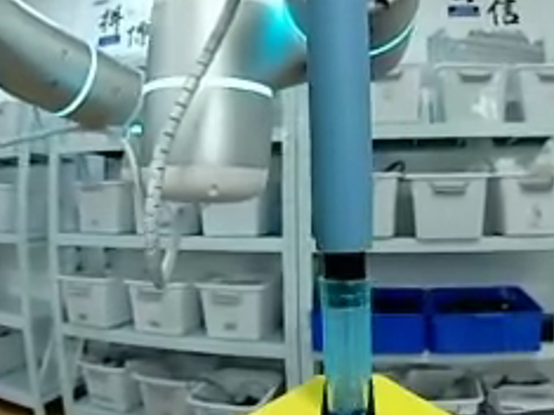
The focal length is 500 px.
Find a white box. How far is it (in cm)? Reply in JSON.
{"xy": [449, 201], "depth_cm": 171.1}
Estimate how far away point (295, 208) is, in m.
1.87
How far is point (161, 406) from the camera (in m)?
1.90
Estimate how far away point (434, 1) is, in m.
2.35
